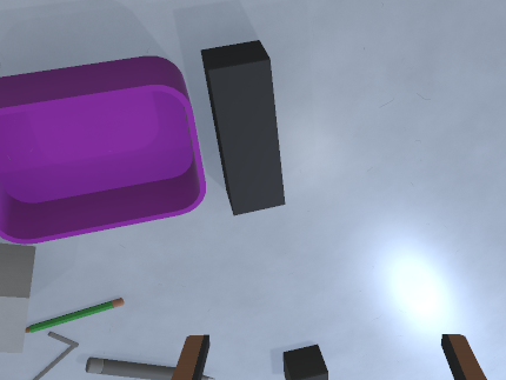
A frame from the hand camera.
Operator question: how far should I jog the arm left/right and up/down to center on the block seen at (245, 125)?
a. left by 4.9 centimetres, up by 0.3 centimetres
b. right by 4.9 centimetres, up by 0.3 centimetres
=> a
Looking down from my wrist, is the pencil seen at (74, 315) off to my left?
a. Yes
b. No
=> a
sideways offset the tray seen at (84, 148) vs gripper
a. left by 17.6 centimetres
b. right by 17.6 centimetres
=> a
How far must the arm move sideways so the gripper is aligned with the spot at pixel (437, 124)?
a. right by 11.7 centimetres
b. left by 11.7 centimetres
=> a
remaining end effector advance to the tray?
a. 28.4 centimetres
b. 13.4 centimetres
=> a
